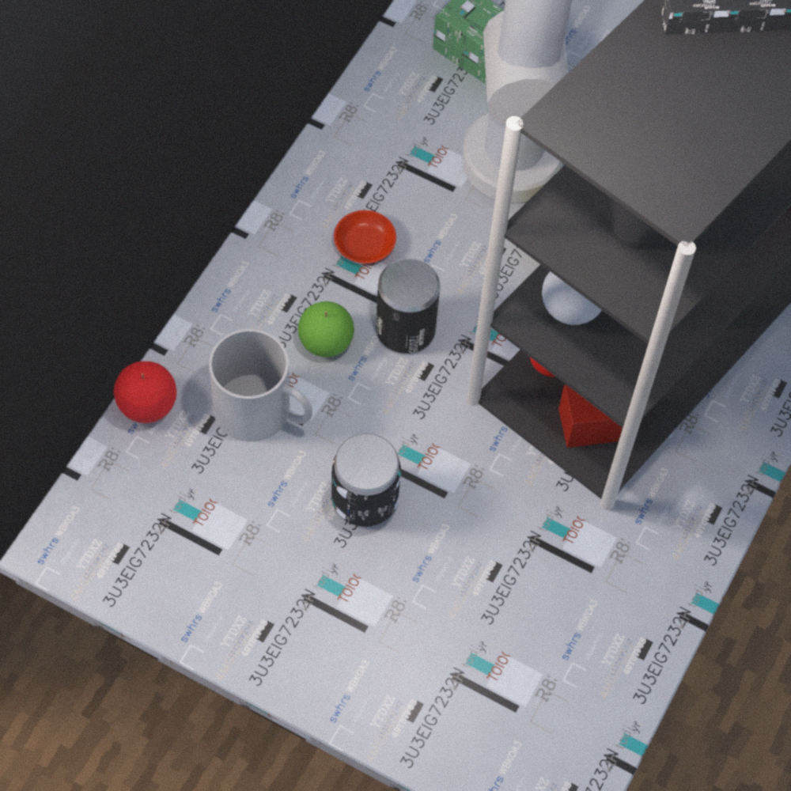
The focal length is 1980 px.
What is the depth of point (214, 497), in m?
2.321
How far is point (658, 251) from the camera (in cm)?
205.0
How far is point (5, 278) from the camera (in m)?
2.668
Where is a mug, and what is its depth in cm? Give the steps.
Pixel: (252, 375)
Opposite edges: (230, 333), (272, 435)
Span in pixels = √((272 - 230)² + (435 - 333)²) = 110 px
True span ≈ 13.6 cm
Depth = focal length × true span / span in pixels = 1980 × 13.6 / 110 = 244.8 cm
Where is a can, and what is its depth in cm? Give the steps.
Pixel: (407, 305)
Opposite edges: (376, 303), (437, 309)
Span in pixels = √((437 - 376)² + (309 - 303)²) = 61 px
True span ≈ 7.2 cm
Depth = focal length × true span / span in pixels = 1980 × 7.2 / 61 = 233.7 cm
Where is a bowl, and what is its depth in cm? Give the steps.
Pixel: (365, 236)
Opposite edges: (334, 236), (395, 236)
Span in pixels = 395 - 334 = 61 px
True span ≈ 7.7 cm
Depth = focal length × true span / span in pixels = 1980 × 7.7 / 61 = 249.9 cm
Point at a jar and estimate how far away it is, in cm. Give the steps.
Pixel: (365, 480)
Opposite edges: (331, 480), (399, 480)
Span in pixels = 399 - 331 = 68 px
True span ≈ 7.7 cm
Depth = focal length × true span / span in pixels = 1980 × 7.7 / 68 = 224.2 cm
